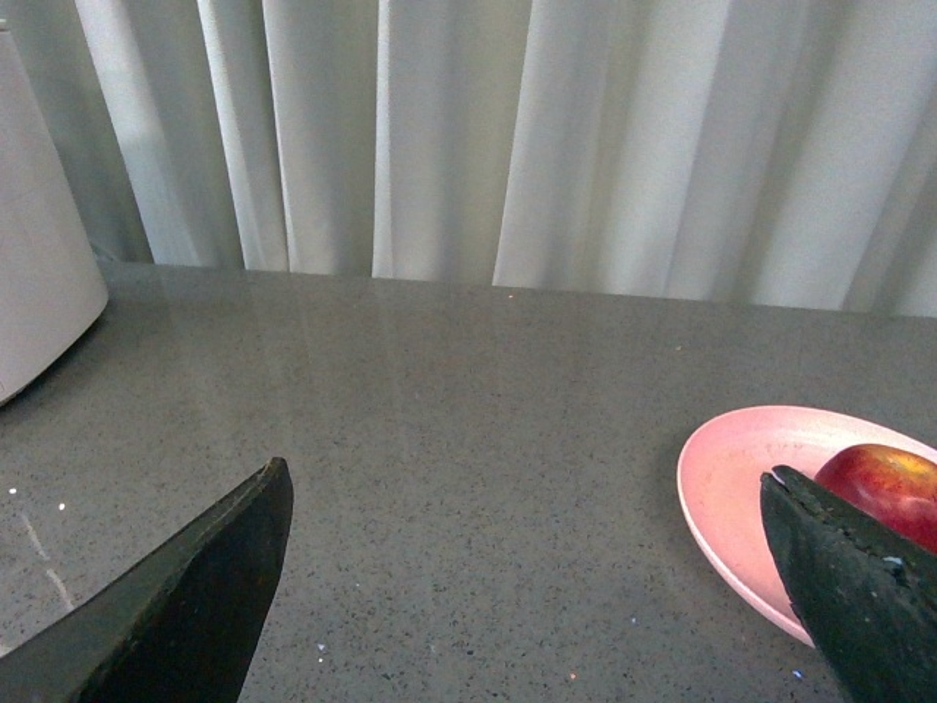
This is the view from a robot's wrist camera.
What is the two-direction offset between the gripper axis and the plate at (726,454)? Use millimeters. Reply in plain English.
The alignment correction needed for the plate at (726,454) in the end effector's frame is 194 millimeters right and 222 millimeters down.
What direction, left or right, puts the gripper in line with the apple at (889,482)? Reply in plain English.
Aligning the TCP with the apple at (889,482) requires a shift to the right.
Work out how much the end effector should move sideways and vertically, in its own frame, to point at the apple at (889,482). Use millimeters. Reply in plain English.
The in-plane displacement from the gripper axis to the apple at (889,482) amounts to 241 millimeters right and 164 millimeters down.
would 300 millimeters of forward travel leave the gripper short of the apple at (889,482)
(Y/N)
N
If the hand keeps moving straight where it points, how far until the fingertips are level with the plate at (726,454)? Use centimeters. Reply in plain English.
Measured along the approach axis, the fingertips are short of the plate at (726,454) by 27.9 centimeters.
